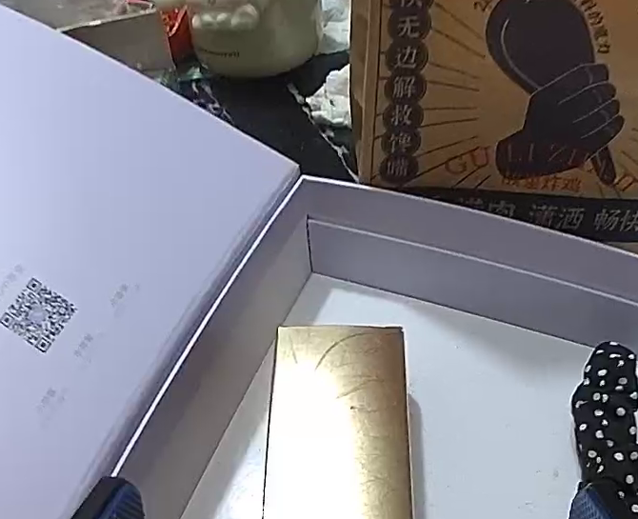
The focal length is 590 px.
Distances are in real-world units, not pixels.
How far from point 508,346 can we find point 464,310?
25mm

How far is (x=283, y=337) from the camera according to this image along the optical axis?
197 millimetres

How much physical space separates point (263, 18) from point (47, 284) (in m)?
0.24

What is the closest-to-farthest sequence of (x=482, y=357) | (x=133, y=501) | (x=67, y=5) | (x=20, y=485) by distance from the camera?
(x=133, y=501), (x=20, y=485), (x=482, y=357), (x=67, y=5)

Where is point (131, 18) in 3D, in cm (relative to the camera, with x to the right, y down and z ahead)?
(-8.9, -11.6, 25.3)

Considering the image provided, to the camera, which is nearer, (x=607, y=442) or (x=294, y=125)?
(x=607, y=442)

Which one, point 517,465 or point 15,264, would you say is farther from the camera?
point 517,465

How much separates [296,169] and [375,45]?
0.06m

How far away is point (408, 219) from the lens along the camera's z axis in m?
0.23

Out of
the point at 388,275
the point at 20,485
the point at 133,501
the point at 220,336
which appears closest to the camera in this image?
the point at 133,501

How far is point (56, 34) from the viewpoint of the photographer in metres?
0.23

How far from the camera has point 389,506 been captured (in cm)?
15.6

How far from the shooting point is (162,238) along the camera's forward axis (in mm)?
195

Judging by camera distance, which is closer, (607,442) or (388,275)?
(607,442)

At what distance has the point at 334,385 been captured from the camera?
184mm

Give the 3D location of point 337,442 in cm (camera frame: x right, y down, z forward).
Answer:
(0.5, 5.5, 17.1)

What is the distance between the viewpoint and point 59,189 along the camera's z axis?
190 millimetres

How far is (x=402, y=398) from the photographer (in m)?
0.18

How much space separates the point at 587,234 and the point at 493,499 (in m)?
0.12

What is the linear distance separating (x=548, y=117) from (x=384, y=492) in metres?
0.15

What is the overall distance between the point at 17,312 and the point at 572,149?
0.684 ft

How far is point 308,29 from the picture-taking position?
385 millimetres

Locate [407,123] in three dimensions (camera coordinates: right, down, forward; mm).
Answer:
(33, -52, 215)
